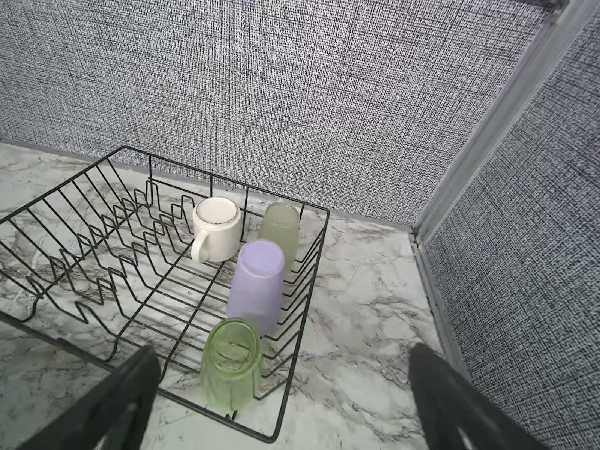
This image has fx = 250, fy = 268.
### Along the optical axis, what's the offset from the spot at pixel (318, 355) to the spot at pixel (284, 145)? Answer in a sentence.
It's 19.7 cm farther away.

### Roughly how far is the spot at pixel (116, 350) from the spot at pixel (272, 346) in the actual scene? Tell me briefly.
About 22.8 cm.

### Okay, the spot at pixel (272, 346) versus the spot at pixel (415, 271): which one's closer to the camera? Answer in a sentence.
That's the spot at pixel (272, 346).

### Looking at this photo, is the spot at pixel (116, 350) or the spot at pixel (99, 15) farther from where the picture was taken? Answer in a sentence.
The spot at pixel (99, 15) is the farther one.

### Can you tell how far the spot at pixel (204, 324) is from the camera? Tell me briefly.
Approximately 40.4 cm.

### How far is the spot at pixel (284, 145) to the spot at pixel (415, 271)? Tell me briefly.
About 40.3 cm.

